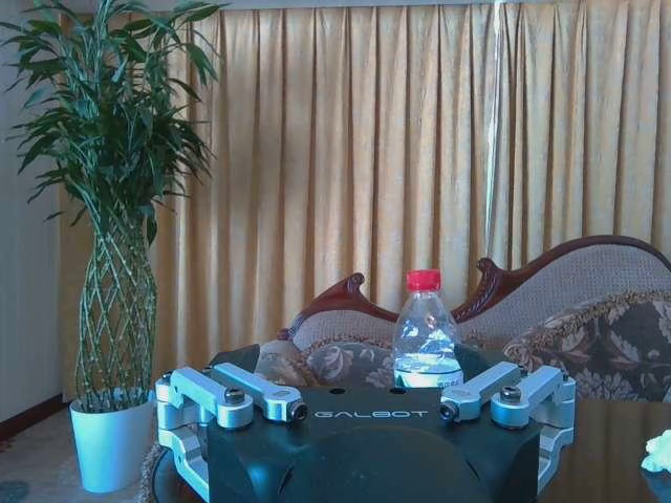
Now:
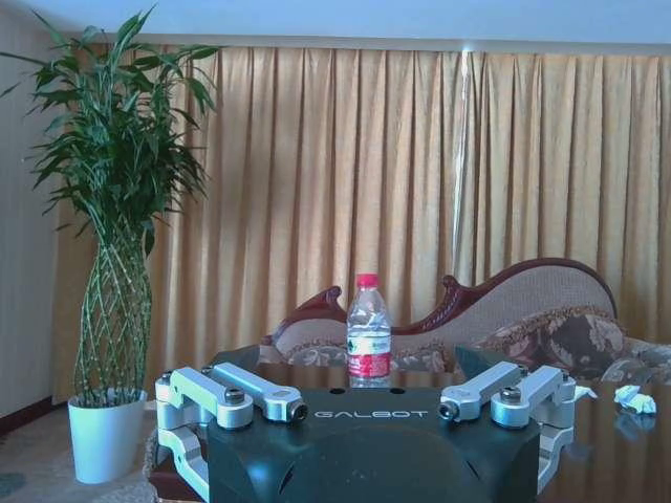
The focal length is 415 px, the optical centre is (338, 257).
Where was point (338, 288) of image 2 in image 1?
[359, 275]
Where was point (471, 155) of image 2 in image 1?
[505, 122]
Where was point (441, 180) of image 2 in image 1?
[472, 151]
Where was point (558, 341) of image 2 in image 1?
[620, 332]
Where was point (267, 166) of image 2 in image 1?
[278, 142]
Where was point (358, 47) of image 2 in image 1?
[375, 5]
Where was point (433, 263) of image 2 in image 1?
[464, 244]
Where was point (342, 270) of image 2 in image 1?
[363, 255]
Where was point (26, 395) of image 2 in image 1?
[34, 394]
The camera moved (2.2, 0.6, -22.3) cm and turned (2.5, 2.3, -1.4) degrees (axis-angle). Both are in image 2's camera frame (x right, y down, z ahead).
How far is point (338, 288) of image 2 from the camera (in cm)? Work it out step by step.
Same point in image 1: (359, 275)
Lens distortion: small
Without the rotation = (359, 275) rotated by (-2.5, -2.3, 1.4) degrees = (342, 293)
Parallax in y = 293 - 288 = 5 px, too small to triangulate
Depth by eye ≈ 205.2 cm
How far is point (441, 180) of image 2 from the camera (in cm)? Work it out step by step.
Same point in image 1: (472, 151)
Lens distortion: small
Without the rotation = (472, 151) rotated by (-2.5, -2.3, 1.4) degrees = (455, 174)
Parallax in x = 455 - 441 = 14 px
Pixels from centre = 455 - 338 = 117 px
Depth = (focal length · move right - pixels from centre · move ahead) / parallax = (415 · 2.2 - 117 · (-22.3)) / 14 = (913 - (-2609.1)) / 14 = 3522.1 / 14 = 251.6 cm
